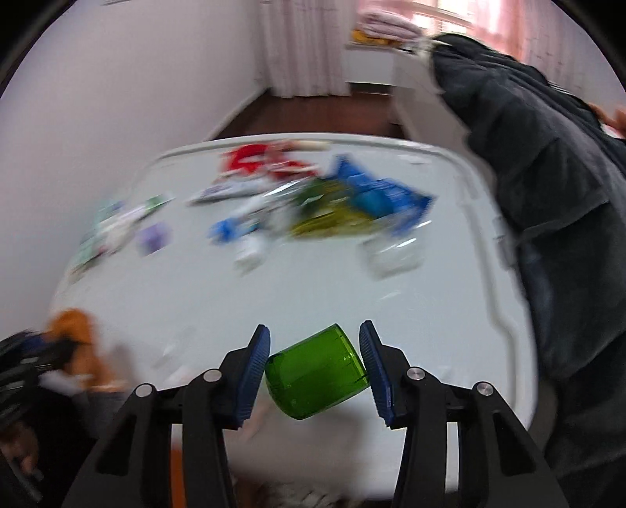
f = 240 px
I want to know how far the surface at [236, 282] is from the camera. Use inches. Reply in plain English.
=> Depth: 8.7 in.
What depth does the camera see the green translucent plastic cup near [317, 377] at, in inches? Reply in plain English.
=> 4.1 in from the camera.
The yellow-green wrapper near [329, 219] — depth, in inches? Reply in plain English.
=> Depth: 9.6 in.
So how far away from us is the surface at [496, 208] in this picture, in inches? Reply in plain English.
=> Its depth is about 9.6 in.
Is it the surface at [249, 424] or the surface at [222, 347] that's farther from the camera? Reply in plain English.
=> I think the surface at [222, 347].
